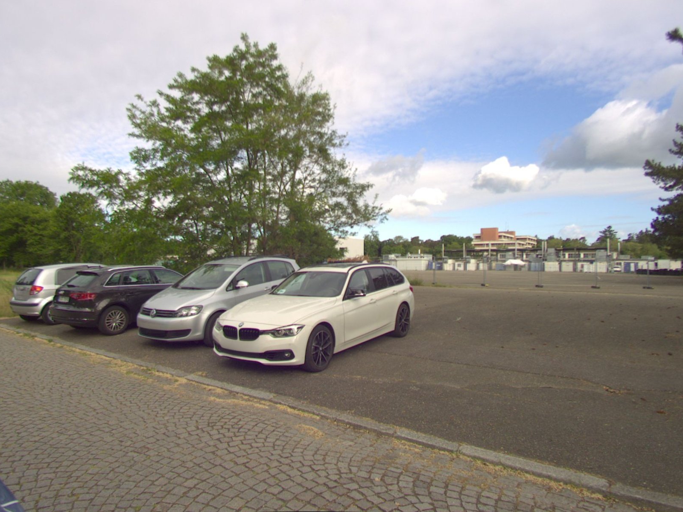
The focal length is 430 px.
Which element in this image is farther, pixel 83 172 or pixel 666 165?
pixel 666 165

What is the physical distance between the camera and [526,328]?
29.1 ft

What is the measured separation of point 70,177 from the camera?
45.8 feet

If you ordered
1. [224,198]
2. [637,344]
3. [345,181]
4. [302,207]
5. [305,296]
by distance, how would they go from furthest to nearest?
[345,181]
[302,207]
[224,198]
[637,344]
[305,296]

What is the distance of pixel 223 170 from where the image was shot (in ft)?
57.3

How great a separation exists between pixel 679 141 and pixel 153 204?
4549 centimetres

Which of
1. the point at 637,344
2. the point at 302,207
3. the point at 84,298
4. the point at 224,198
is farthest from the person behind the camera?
the point at 302,207

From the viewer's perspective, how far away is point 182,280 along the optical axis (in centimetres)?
873

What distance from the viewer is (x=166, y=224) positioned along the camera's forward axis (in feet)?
47.6

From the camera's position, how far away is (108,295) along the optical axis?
8.51 metres

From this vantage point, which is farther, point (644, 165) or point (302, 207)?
point (644, 165)

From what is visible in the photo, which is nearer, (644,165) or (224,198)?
(224,198)

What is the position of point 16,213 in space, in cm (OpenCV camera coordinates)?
(-5085, -650, 6345)

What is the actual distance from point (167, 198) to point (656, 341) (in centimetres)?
1462

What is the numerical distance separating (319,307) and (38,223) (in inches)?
2955

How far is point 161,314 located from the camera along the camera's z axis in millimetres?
7260

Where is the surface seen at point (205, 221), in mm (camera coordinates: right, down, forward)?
(-5142, -1262, 15778)

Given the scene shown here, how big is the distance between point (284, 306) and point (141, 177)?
14.0 meters

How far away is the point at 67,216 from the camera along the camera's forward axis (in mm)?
56270

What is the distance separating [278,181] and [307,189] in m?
3.98

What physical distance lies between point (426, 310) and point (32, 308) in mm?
9877

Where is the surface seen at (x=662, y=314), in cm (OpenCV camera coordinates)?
(756, 134, 1060)

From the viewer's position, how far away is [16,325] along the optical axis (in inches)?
395
